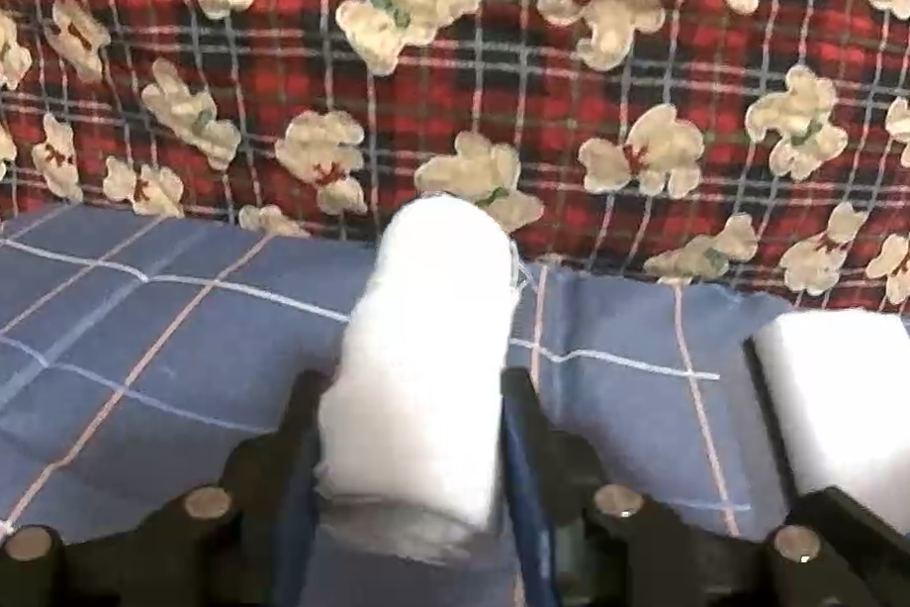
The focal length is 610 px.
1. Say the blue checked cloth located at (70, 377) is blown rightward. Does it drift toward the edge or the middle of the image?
the middle
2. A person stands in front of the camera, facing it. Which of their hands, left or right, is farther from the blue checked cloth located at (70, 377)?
left
